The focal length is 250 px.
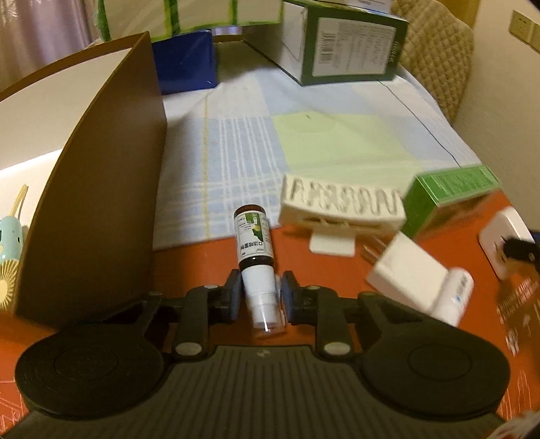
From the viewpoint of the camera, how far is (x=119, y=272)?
0.369ft

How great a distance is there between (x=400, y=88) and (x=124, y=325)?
48.0 cm

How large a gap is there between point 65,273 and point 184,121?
24.6 cm

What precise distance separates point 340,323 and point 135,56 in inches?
8.16

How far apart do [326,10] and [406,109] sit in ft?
0.61

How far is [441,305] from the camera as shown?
13.9cm

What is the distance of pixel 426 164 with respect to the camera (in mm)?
246

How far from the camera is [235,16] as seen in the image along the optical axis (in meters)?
0.26

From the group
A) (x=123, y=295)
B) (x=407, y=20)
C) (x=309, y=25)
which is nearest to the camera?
(x=123, y=295)

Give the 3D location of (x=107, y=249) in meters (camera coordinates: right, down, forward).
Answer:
(-0.077, 0.015, 0.102)

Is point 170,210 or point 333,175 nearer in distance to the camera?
point 170,210

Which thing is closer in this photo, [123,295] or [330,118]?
[123,295]

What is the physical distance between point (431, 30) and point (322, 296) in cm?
72.2

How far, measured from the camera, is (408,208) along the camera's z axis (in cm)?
17.9

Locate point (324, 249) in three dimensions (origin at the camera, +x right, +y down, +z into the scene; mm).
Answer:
(40, 22, 184)

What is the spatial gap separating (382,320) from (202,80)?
0.35 meters

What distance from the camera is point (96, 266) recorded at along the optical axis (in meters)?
0.09

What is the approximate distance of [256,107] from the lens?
0.947 feet

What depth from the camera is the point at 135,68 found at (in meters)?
0.14

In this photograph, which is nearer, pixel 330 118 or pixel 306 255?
pixel 306 255

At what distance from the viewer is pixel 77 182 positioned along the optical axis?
0.257 ft

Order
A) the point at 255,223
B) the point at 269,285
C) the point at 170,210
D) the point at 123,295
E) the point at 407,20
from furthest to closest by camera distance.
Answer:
the point at 407,20
the point at 170,210
the point at 255,223
the point at 269,285
the point at 123,295

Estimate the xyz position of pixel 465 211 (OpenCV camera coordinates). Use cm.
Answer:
(17.3, -0.6, 17.5)
